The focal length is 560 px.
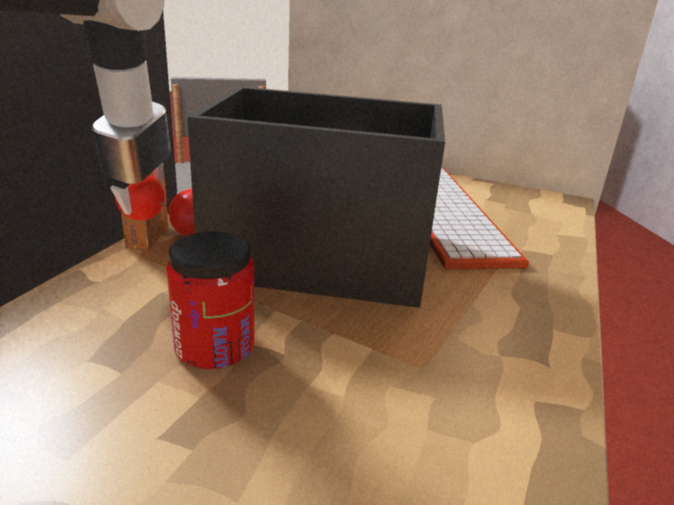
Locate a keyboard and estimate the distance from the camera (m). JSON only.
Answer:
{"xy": [468, 232], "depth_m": 0.899}

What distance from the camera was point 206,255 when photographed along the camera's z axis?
55.0 cm

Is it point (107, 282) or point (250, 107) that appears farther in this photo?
point (250, 107)

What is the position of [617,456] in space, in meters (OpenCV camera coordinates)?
(0.886, 0.646, 1.756)

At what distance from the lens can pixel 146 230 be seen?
80.2cm

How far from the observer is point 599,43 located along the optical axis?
101.3 cm

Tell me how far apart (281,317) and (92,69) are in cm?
81.4

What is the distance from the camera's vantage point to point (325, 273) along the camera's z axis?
718 mm

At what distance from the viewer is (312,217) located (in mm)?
685

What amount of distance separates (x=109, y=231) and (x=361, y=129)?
78.7 centimetres

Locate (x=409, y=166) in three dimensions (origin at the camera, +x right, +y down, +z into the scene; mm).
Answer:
(83, -99, 638)

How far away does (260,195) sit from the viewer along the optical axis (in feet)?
2.238

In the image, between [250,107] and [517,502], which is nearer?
[517,502]

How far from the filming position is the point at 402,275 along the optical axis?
70.3 centimetres

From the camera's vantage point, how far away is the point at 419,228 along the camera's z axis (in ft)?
2.199

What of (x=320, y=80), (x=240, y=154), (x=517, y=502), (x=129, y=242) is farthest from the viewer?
(x=320, y=80)

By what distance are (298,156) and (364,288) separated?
0.190 meters

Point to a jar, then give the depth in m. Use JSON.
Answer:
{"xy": [211, 299], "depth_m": 0.543}

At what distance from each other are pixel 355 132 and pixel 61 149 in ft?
2.574
